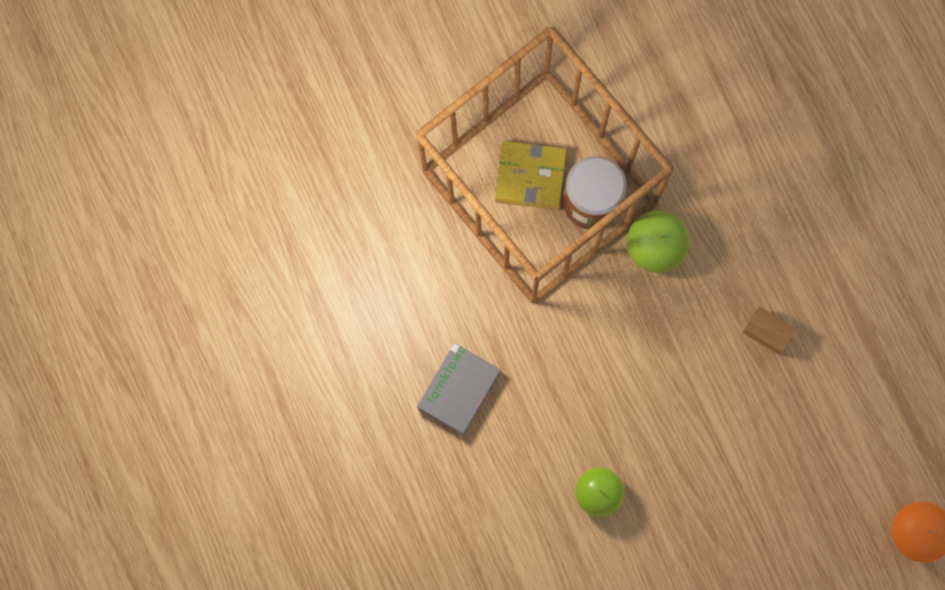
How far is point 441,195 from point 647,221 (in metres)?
0.27

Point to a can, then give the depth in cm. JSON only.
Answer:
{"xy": [593, 190], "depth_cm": 216.2}

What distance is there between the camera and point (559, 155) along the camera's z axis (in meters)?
2.25

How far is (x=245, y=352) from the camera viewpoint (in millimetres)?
2251

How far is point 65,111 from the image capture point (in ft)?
7.54

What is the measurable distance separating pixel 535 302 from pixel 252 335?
363 millimetres

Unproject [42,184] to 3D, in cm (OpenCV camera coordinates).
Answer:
(-55.6, -14.3, 228.6)

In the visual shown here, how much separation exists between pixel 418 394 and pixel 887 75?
734 mm

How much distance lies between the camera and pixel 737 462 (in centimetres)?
222.1

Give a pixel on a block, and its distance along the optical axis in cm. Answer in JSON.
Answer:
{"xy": [768, 330], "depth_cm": 221.3}

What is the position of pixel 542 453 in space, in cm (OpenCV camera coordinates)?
(8.8, 20.0, 222.6)

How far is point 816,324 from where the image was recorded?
2245 mm

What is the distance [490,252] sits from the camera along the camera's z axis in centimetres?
225.4

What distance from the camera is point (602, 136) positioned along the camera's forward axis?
2.26 m

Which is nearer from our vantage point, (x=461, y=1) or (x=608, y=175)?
(x=608, y=175)

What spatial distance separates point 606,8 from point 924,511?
75.7cm

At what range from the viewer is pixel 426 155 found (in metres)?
2.28
